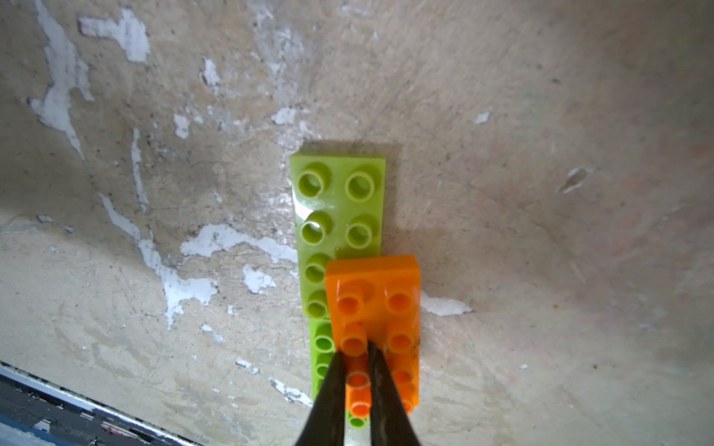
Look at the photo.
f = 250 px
If you crop this photo a little at a time from the bottom edge, which of the lime green lego brick located at x=338, y=184 or the orange brick located at x=373, y=287 gets cut off first?
[A] the orange brick
[B] the lime green lego brick

[A] the orange brick

Treated as a south-up map, would the lime green lego brick located at x=338, y=184 lie to the south of the orange brick located at x=373, y=287?
[A] yes
[B] no

[A] yes

